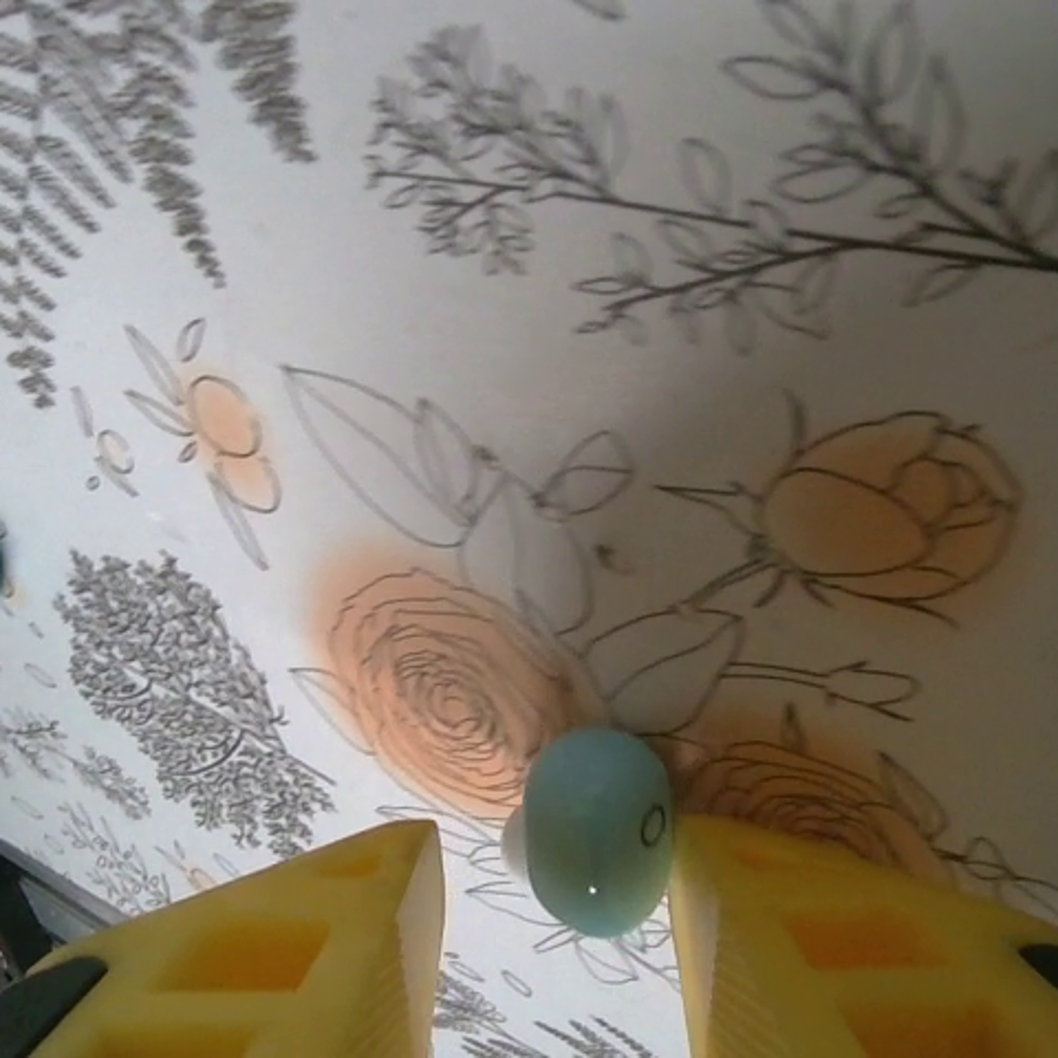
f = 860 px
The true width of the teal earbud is 1.6 cm.
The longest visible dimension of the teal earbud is 2.2 cm.
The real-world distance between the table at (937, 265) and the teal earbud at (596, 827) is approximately 5.9 cm.
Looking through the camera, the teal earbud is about 8.6 cm away.
